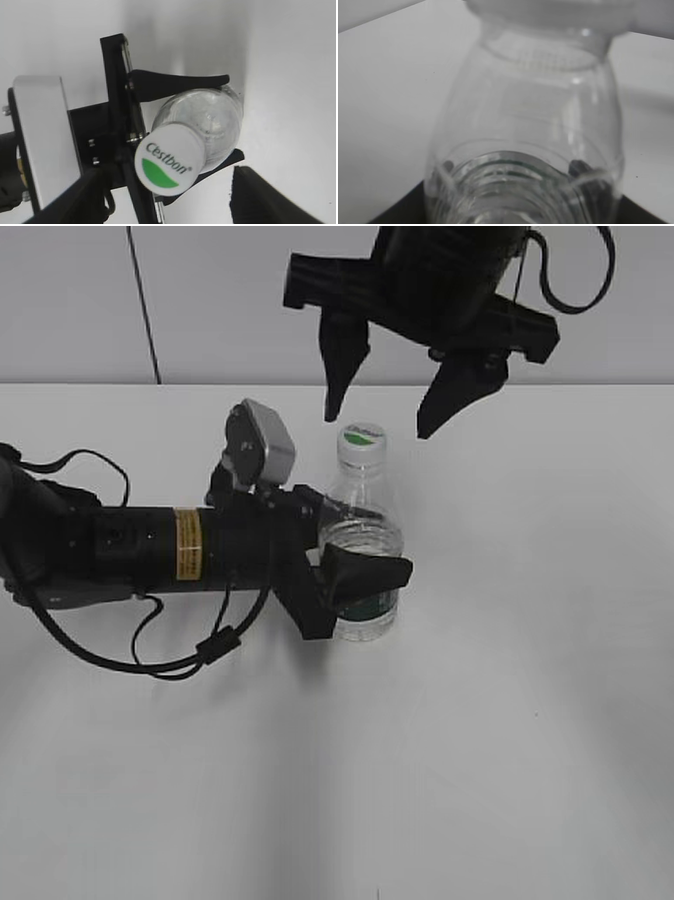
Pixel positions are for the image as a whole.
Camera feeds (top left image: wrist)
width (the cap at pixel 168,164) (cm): 3.6
